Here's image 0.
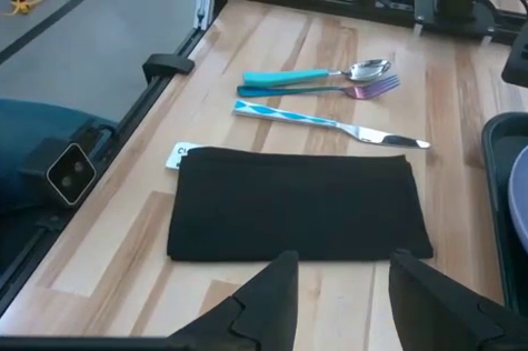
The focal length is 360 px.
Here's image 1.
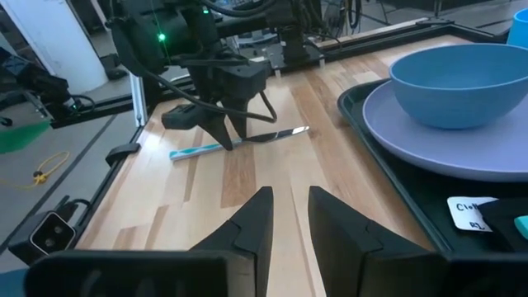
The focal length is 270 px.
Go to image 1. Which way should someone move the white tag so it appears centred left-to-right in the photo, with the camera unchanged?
Left.
